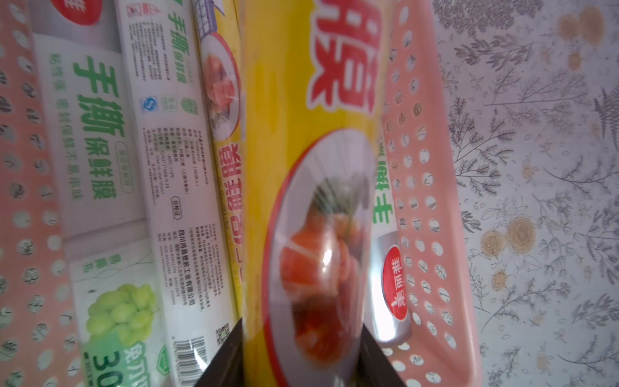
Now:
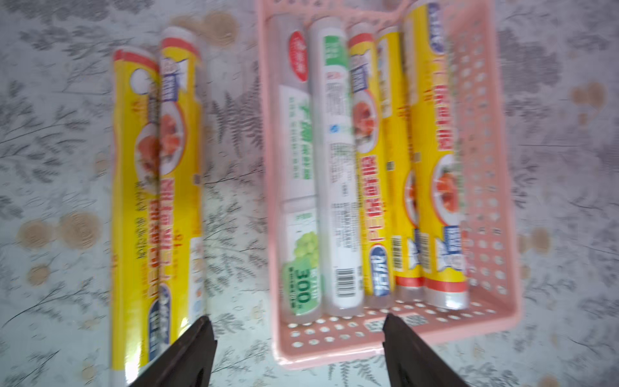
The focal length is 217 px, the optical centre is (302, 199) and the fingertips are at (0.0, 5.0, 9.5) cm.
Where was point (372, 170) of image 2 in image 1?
[234, 168]
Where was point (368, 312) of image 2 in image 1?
out of view
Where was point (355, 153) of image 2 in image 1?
[211, 143]
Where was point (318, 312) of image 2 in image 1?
out of view
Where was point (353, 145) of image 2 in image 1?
[195, 131]
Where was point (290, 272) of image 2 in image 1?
[86, 361]
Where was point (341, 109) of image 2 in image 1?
[161, 69]
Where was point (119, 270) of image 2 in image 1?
out of view
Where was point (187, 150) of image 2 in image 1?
out of view
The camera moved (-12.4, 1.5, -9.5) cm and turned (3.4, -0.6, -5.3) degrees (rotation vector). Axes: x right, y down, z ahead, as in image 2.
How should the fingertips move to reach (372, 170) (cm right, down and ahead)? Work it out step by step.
Match in image 1: (234, 168)
Lens distortion: small
Without the rotation = (234, 168) rotated by (-3.4, 0.6, 5.3) degrees = (240, 175)
Shift in x = 240 - 372 = -132 px
Pixels from centre = 240 - 302 = -62 px
Depth = (focal length * move right - pixels from centre * move ahead) / shift = (217 * (-12.4) - (-62) * (-9.5)) / (-132) = (-2690.8 - 589) / (-132) = -3279.8 / (-132) = 24.8 cm
Right of the camera ~ 8.0 cm
Down from the camera ~ -3.1 cm
Offset = (right, down, depth) - fingertips = (8.0, -3.1, 24.8) - (0.0, 5.0, 9.5) = (8.0, -8.1, 15.3) cm
Between the fingers? no
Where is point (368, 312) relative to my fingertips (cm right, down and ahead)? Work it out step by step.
Match in image 1: out of view, so can't triangulate
Depth ~ 23.3 cm
Right of the camera ~ 7.1 cm
Down from the camera ~ 11.4 cm
Offset = (right, down, depth) - fingertips = (7.1, 11.4, 23.3) - (0.0, 5.0, 9.5) = (7.1, 6.4, 13.8) cm
Between the fingers? no
